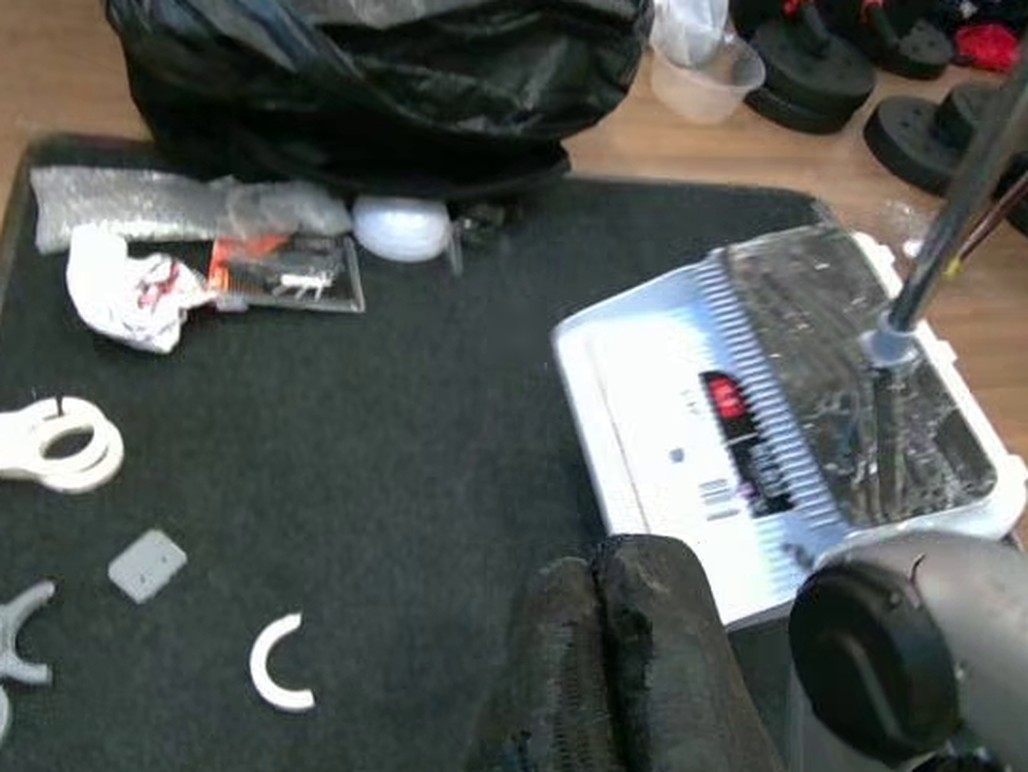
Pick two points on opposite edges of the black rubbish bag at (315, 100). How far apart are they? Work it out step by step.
True size ≈ 48.3 cm
Endpoints: (134, 100), (621, 100)
Size in pixels = 621 − 134 = 487 px
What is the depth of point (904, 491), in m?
0.402
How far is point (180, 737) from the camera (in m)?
0.479
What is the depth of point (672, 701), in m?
0.066
